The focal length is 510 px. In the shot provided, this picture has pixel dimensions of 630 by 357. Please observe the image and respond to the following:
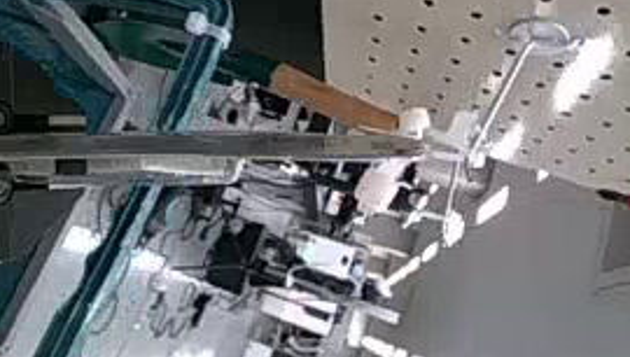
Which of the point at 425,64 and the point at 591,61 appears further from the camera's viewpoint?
the point at 425,64

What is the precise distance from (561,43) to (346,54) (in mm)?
156

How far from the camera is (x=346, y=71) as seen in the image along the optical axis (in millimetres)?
419

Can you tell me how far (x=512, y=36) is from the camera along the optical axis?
30.4cm

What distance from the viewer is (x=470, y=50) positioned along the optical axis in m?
0.334

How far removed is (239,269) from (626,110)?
3.302m

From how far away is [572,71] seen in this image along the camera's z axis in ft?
1.046

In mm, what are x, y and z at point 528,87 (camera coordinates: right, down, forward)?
(147, -63, 353)

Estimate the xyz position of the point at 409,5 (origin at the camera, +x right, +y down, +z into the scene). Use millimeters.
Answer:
(58, -107, 310)

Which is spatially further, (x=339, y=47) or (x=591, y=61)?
(x=339, y=47)

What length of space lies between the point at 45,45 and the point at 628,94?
1.214ft

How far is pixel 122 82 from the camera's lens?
34.5cm

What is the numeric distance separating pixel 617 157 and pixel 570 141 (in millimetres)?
37

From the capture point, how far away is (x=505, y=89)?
296mm

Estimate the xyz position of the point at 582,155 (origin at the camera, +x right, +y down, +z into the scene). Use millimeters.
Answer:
(216, -20, 420)

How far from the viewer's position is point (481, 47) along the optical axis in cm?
32.7

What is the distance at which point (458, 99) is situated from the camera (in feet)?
1.319

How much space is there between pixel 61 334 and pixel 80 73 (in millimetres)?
222

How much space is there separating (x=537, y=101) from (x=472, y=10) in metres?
0.107

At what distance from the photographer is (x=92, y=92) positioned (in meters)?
0.358
